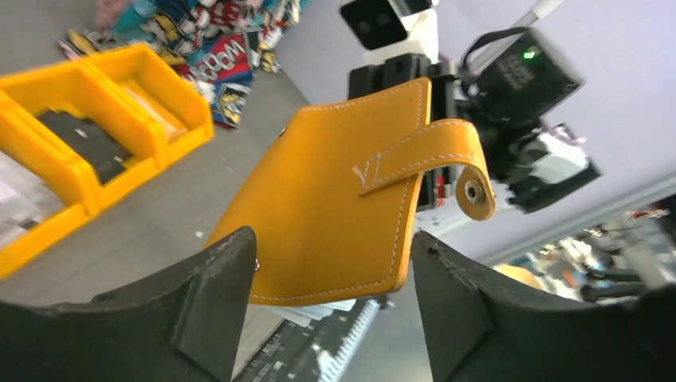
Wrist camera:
1. I want the one farther from the camera, the spot at pixel 146,63 or the card holder near 335,200.
the spot at pixel 146,63
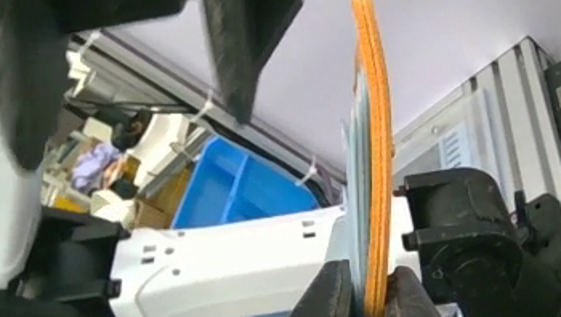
2. I want the one farther from the camera, the spot at pixel 369,274 or the spot at pixel 79,264.
the spot at pixel 79,264
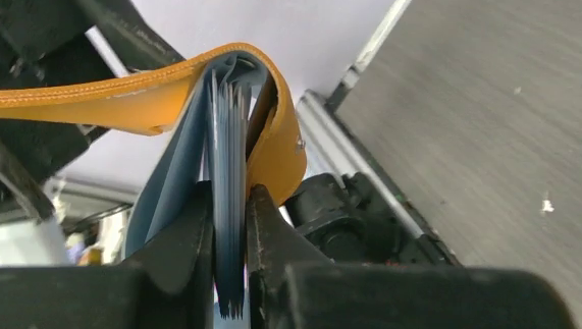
3. I want the one farther from the camera, the spot at pixel 161,61 or the spot at pixel 446,262.
the spot at pixel 446,262
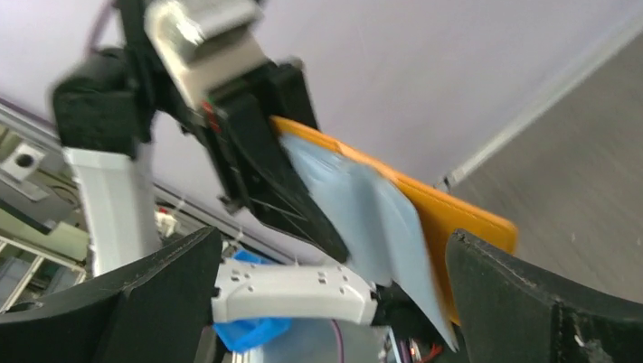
4. I want the one farther from the camera, the blue pockets near 384,213 or the spot at pixel 71,38.
the spot at pixel 71,38
